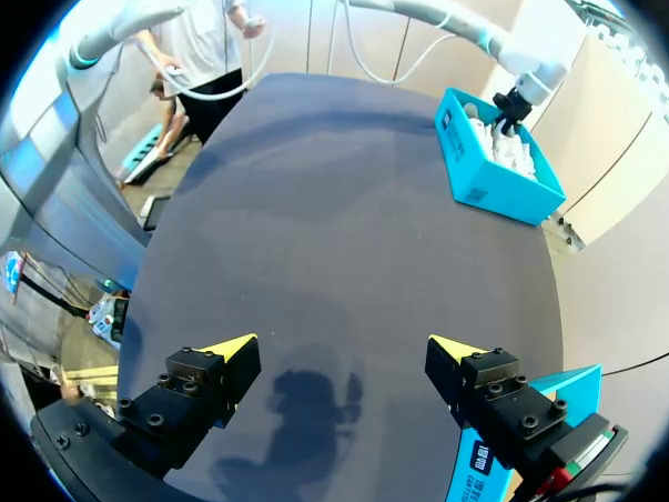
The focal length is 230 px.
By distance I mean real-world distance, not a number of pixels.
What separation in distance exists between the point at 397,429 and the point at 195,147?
2.155 m

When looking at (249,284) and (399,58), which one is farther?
(399,58)

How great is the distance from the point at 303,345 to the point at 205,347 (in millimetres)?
162

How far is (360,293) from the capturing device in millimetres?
372

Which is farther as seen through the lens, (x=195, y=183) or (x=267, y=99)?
(x=267, y=99)

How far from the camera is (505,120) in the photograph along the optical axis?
0.482 m

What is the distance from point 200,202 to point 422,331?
49.5cm

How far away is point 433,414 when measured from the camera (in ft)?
0.935

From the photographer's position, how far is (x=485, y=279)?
398 mm

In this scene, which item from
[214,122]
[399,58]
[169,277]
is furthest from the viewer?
[399,58]

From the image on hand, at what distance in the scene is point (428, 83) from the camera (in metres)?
1.423

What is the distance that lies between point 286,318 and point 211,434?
245 millimetres

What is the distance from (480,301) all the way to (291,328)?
348 millimetres

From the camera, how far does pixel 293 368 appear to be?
31.3 cm

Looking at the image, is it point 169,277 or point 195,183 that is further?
point 195,183

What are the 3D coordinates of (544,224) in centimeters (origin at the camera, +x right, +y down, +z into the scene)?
(63.6, -8.3, 49.4)

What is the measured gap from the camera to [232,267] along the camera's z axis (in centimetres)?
37.6

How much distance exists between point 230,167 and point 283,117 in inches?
9.06

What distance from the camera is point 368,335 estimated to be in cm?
34.2

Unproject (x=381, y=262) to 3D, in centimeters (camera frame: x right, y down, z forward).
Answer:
(8.0, 2.0, 39.8)

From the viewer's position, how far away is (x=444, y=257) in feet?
1.354

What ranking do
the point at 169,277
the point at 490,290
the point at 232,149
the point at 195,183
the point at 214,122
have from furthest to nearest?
the point at 214,122 → the point at 232,149 → the point at 195,183 → the point at 490,290 → the point at 169,277

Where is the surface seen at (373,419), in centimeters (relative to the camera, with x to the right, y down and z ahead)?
(5.6, 25.4, 28.3)
